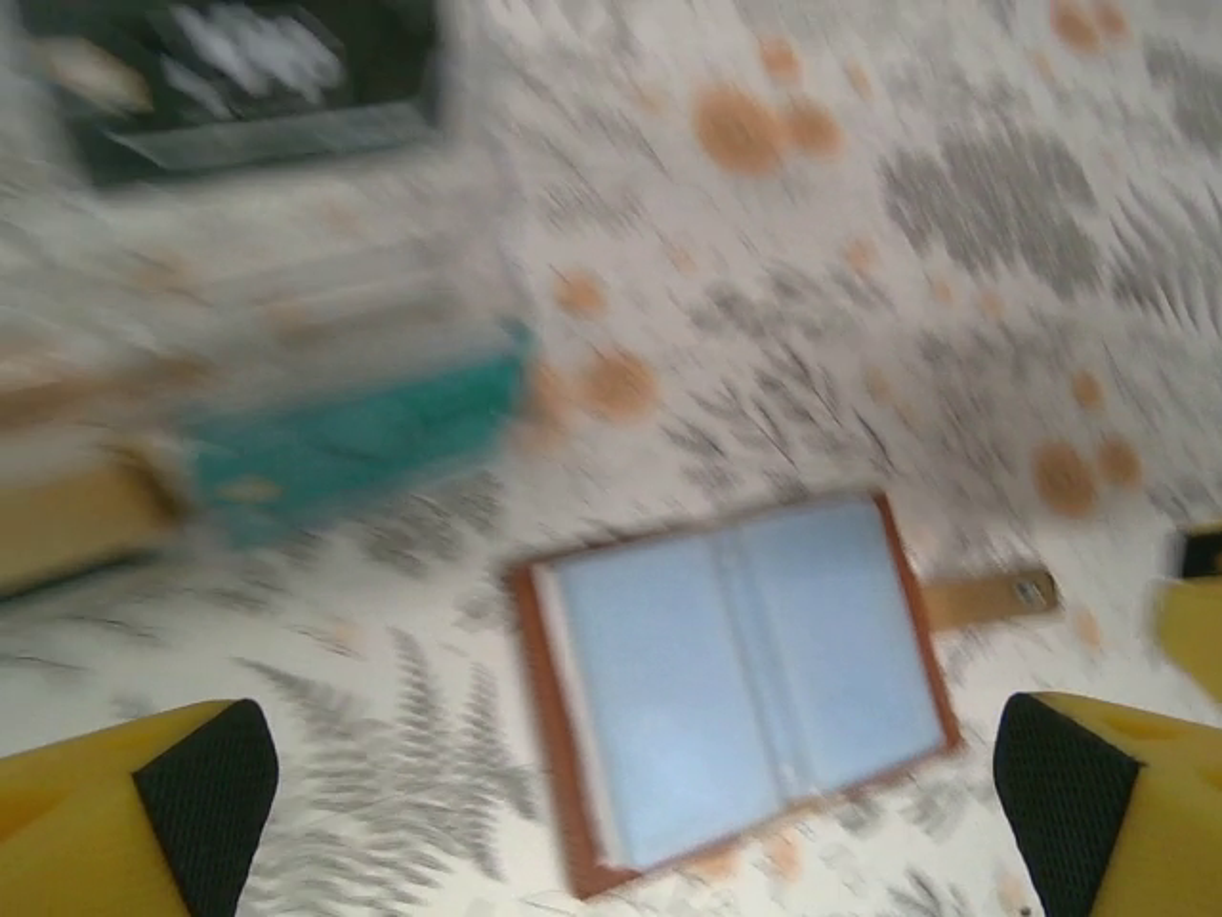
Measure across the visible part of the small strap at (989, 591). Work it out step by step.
Real size ≈ 2.0 cm
Edges: (987, 572), (994, 621)
Size in the image = √((994 - 987)² + (621 - 572)²) = 49 px
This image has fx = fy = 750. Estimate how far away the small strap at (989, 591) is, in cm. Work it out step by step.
Depth = focal length · real size / size in the image = 750 · 2.0 / 49 = 30.6 cm
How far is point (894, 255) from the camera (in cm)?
34.5
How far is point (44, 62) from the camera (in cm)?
14.2
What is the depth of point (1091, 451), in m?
0.354
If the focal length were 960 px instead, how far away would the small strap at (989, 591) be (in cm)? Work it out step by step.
Depth = focal length · real size / size in the image = 960 · 2.0 / 49 = 39.2 cm
